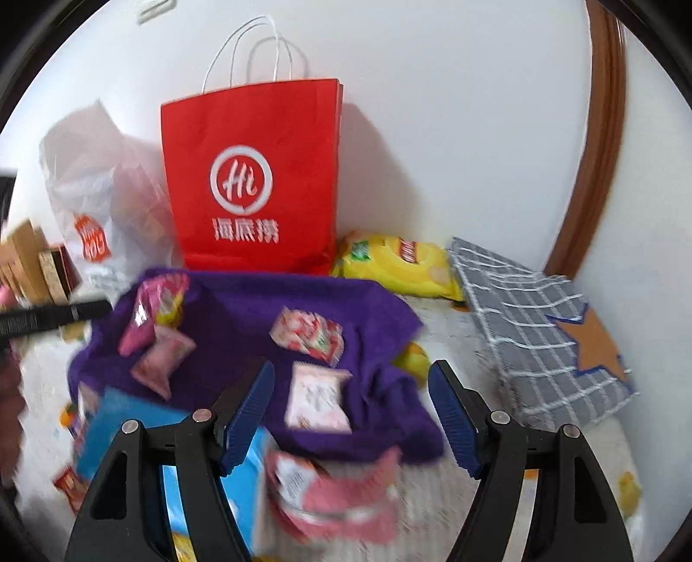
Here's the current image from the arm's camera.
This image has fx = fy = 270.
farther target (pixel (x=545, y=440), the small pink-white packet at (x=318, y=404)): The small pink-white packet at (x=318, y=404)
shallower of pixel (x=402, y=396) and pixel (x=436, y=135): Pixel (x=402, y=396)
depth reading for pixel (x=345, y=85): 0.287 m
